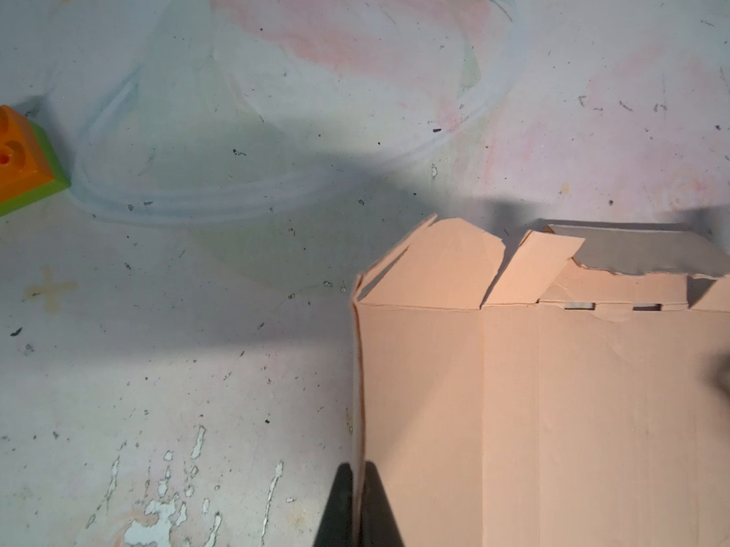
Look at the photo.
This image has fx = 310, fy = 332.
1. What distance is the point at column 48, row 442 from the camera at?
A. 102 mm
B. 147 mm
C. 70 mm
B. 147 mm
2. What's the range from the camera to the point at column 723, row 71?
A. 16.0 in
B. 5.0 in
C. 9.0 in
C. 9.0 in
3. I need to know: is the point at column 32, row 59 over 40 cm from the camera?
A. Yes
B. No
B. No
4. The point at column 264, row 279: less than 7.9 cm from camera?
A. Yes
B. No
B. No
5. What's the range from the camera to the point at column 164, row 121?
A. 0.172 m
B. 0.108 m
A. 0.172 m
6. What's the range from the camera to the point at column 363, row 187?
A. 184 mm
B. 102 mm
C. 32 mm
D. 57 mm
A. 184 mm
